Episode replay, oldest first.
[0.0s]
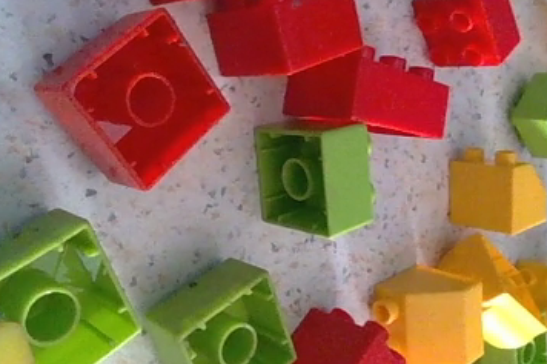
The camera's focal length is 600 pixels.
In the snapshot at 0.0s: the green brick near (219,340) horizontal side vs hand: Left.
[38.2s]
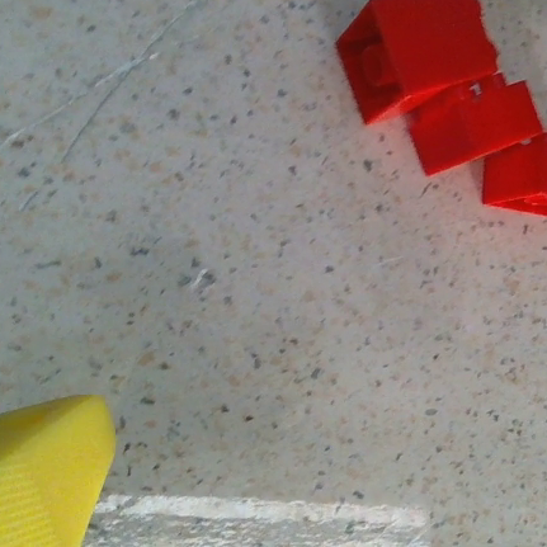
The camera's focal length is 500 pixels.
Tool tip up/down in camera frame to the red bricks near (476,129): Up.
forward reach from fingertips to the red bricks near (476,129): 9.0 centimetres.
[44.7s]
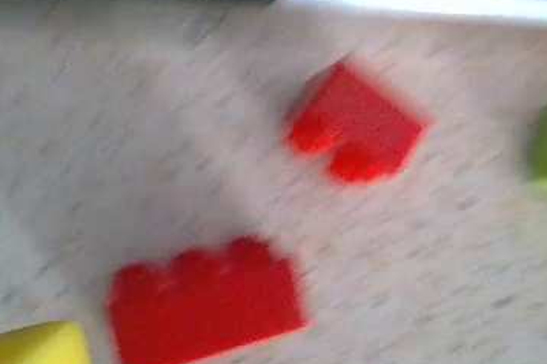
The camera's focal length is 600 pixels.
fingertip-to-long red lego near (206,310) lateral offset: Left: 2.9 centimetres.
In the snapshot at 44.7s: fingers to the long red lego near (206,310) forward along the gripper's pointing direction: 4.3 centimetres.
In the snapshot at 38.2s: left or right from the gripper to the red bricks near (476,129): Right.
